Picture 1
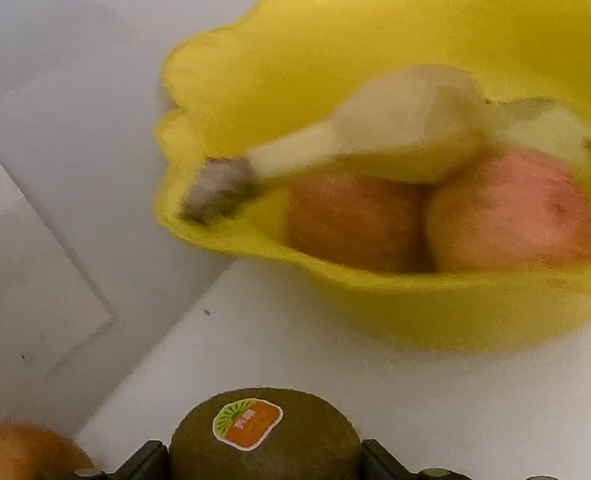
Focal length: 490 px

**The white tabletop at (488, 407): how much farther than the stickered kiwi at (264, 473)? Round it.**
2 inches.

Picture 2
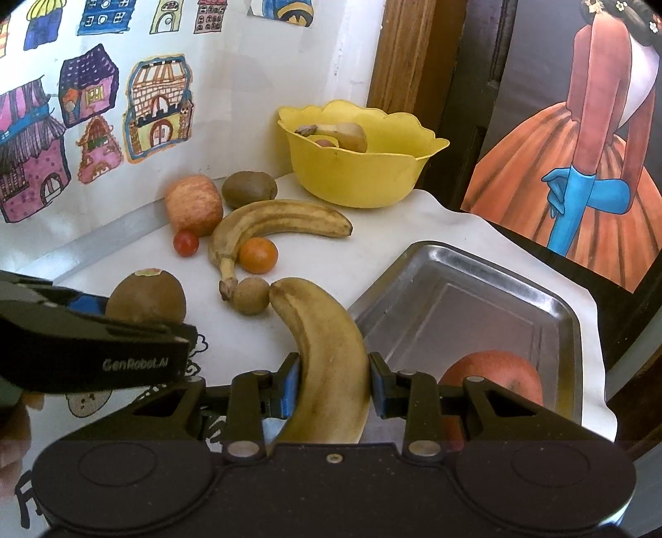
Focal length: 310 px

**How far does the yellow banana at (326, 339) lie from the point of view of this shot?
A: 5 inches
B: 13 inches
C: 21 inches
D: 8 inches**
A: 5 inches

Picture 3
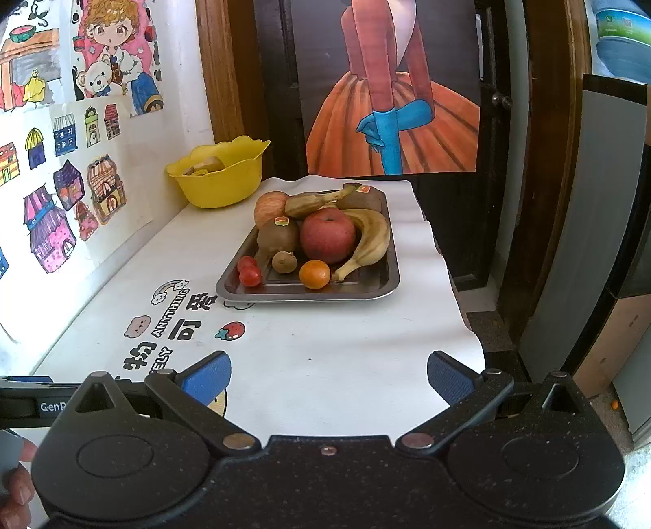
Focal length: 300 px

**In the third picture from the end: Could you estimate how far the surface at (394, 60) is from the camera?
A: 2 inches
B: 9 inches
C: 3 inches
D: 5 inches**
B: 9 inches

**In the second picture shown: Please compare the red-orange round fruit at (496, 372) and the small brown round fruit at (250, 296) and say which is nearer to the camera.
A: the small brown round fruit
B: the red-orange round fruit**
B: the red-orange round fruit

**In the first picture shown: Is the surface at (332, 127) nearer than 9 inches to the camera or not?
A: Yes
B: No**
A: Yes

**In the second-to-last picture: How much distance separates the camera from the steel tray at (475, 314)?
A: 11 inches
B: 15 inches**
A: 11 inches

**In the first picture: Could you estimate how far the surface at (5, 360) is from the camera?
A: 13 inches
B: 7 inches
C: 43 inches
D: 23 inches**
B: 7 inches

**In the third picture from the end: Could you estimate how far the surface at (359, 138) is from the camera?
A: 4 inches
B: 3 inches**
A: 4 inches

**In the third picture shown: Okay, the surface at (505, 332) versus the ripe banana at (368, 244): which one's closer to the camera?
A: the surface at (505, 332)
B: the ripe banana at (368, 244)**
B: the ripe banana at (368, 244)

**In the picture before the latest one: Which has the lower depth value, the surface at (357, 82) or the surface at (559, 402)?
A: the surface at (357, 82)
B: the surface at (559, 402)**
B: the surface at (559, 402)

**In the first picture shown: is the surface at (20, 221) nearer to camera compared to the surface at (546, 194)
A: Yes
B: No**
B: No

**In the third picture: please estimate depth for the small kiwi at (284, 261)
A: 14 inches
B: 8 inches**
A: 14 inches

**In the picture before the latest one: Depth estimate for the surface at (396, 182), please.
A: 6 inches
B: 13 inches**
B: 13 inches

